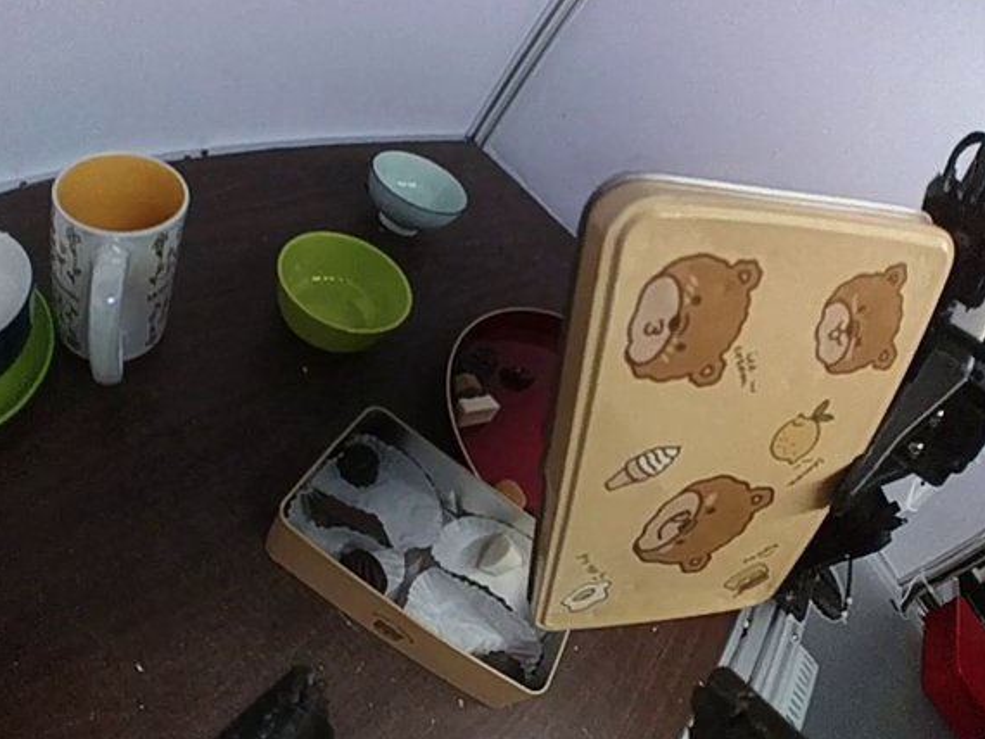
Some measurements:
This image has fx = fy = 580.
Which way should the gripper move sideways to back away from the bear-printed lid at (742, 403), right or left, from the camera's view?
Left.

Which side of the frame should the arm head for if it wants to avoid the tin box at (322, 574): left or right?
Right.

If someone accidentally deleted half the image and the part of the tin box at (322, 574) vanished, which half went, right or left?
Left.

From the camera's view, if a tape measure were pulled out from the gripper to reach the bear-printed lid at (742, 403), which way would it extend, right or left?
Right.

